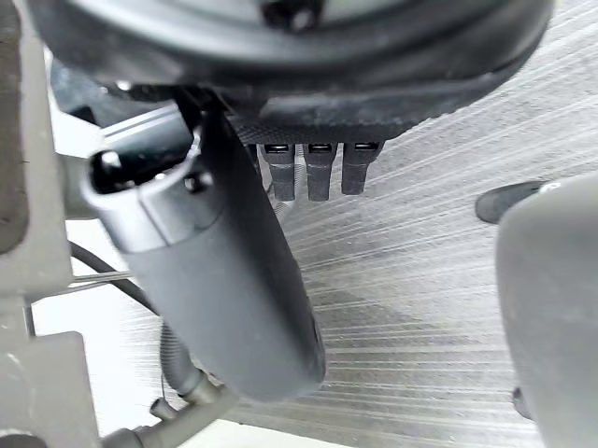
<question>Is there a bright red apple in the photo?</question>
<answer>No, there is no bright red apple in the photo.</answer>
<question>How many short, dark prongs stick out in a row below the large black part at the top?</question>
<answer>Three prongs</answer>
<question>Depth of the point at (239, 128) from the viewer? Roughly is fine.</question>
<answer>75 mm.</answer>
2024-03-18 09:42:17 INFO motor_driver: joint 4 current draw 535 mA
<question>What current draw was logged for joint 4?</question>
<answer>The logged current draw for joint 4 was 535 mA.</answer>
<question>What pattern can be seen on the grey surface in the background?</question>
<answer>It has thin, pale streaks or lines running across it.</answer>
